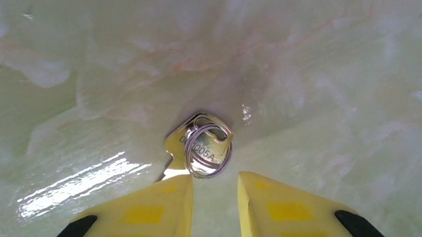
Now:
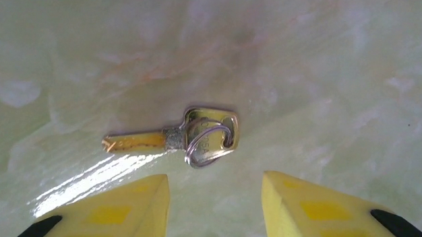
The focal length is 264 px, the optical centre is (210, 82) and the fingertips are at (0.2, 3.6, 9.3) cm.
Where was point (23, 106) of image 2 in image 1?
[50, 87]
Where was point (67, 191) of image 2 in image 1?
[83, 181]
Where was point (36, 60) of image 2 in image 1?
[70, 42]
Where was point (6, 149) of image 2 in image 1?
[27, 131]
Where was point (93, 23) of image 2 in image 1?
[131, 9]
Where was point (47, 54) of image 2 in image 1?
[82, 36]
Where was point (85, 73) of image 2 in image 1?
[117, 59]
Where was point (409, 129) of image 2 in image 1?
out of view
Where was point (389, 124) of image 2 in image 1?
[411, 138]
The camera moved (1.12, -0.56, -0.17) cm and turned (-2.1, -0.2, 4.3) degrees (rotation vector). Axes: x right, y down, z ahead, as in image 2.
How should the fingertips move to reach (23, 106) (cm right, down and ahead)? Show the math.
Match in image 1: (50, 87)
Lens distortion: small
With the camera's turn undone = (50, 87) rotated by (2.1, 0.2, -4.3) degrees = (52, 89)
Shift in x = 52 - 23 = 29 px
Pixels from centre = 52 - 210 = -158 px
Depth = (focal length * move right - pixels from centre * move ahead) / shift = (264 * 1.12 - (-158) * (-0.17)) / 29 = (295.68 - 26.86) / 29 = 268.82 / 29 = 9.3 cm
Right of the camera = (x - centre x) * depth / focal length = (23 - 210) * 9.3 / 264 = -6.6 cm
Down from the camera = (y - centre y) * depth / focal length = (106 - 82) * 9.3 / 264 = 0.8 cm
Offset = (right, down, depth) - fingertips = (-6.6, 0.8, 9.3) - (0.2, 3.6, 9.3) = (-6.8, -2.8, 0.0) cm
Between the fingers? no
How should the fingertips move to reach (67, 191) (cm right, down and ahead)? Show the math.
Match in image 1: (83, 181)
Lens distortion: small
With the camera's turn undone = (83, 181) rotated by (2.1, 0.2, -4.3) degrees = (93, 179)
Shift in x = 93 - 67 = 26 px
Pixels from centre = 93 - 210 = -117 px
Depth = (focal length * move right - pixels from centre * move ahead) / shift = (264 * 1.12 - (-117) * (-0.17)) / 26 = (295.68 - 19.89) / 26 = 275.79 / 26 = 10.6 cm
Right of the camera: about -5.9 cm
Down from the camera: about 4.4 cm
Offset = (right, down, depth) - fingertips = (-5.9, 4.4, 10.6) - (0.2, 3.6, 9.3) = (-6.1, 0.8, 1.3) cm
Between the fingers? no
